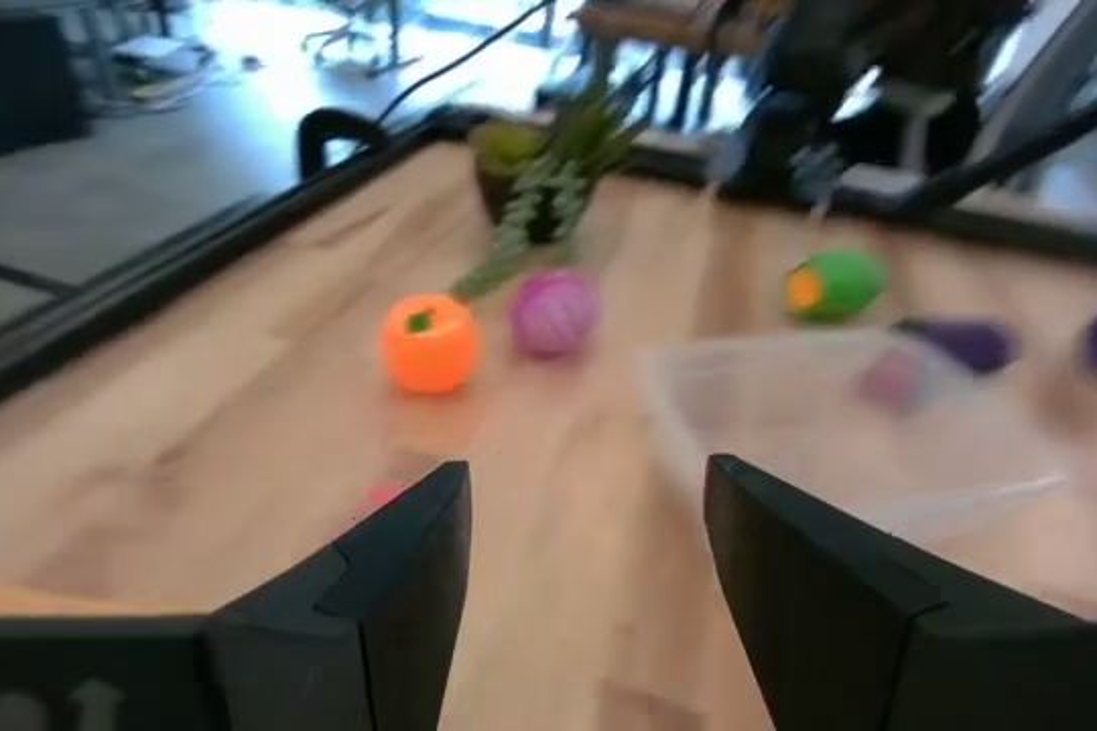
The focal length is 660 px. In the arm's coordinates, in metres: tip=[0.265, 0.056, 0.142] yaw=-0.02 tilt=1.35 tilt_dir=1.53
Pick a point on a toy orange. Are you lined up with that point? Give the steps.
Toy orange: at (429, 327)
Spot straight below the gripper: below the image
Error right in the image: about -0.051 m
Error up in the image: about 0.221 m
Image right, in the arm's axes = (cos(yaw), sin(yaw)) = (cos(-0.02), sin(-0.02)) = (1.000, -0.020)
Image up, in the arm's axes = (-sin(yaw), cos(yaw)) = (0.020, 1.000)
Move = error right * image right + error up * image up = -0.051 * (1.000, -0.020) + 0.221 * (0.020, 1.000) = (-0.047, 0.222) m
Goal = tip + move = (0.265, 0.056) + (-0.047, 0.222) = (0.218, 0.278) m
Distance to move = sqrt((-0.047)^2 + 0.222^2) = 0.227 m
Lined up (within 0.02 m)? 0.227 >= 0.02, so no
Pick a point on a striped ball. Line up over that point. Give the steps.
Striped ball: at (555, 303)
Spot straight below the gripper: below the image
Error right in the image: about 0.017 m
Error up in the image: about 0.265 m
Image right, in the arm's axes = (cos(yaw), sin(yaw)) = (cos(-0.02), sin(-0.02)) = (1.000, -0.020)
Image up, in the arm's axes = (-sin(yaw), cos(yaw)) = (0.020, 1.000)
Move = error right * image right + error up * image up = 0.017 * (1.000, -0.020) + 0.265 * (0.020, 1.000) = (0.022, 0.265) m
Goal = tip + move = (0.265, 0.056) + (0.022, 0.265) = (0.287, 0.321) m
Distance to move = sqrt(0.022^2 + 0.265^2) = 0.266 m
Lined up already (within 0.02 m)? 0.266 >= 0.02, so no
